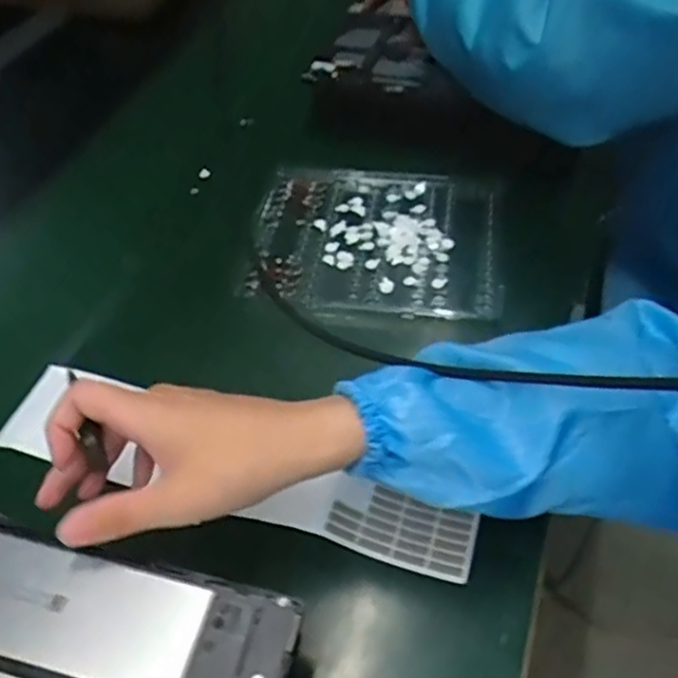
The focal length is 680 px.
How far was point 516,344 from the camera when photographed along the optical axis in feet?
1.209

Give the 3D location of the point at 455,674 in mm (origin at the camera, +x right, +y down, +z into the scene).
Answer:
(60, 173, 350)

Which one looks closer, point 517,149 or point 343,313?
point 343,313

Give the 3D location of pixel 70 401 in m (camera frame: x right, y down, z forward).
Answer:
(-0.139, 0.032, 0.350)

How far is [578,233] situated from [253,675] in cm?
48.9

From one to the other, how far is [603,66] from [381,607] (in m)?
0.372

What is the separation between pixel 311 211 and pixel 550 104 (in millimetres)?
211

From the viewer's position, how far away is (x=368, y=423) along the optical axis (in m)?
0.331

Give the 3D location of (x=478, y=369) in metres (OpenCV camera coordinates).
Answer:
(0.073, 0.016, 0.354)

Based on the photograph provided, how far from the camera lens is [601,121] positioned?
0.502m

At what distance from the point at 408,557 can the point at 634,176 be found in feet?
1.176

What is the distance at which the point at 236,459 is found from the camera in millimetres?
331

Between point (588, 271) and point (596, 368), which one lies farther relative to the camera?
point (588, 271)

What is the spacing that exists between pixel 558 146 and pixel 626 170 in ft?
0.185

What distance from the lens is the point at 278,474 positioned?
33.2cm

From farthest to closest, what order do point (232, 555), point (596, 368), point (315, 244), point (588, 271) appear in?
point (588, 271) > point (315, 244) > point (232, 555) > point (596, 368)

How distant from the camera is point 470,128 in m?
0.612

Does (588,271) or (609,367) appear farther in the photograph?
(588,271)

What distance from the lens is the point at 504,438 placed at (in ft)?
1.104

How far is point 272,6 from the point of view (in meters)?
1.274

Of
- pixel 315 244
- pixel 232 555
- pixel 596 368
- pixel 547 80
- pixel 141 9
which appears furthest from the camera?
pixel 141 9

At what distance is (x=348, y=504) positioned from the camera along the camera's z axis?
408 mm

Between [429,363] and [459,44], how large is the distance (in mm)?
318
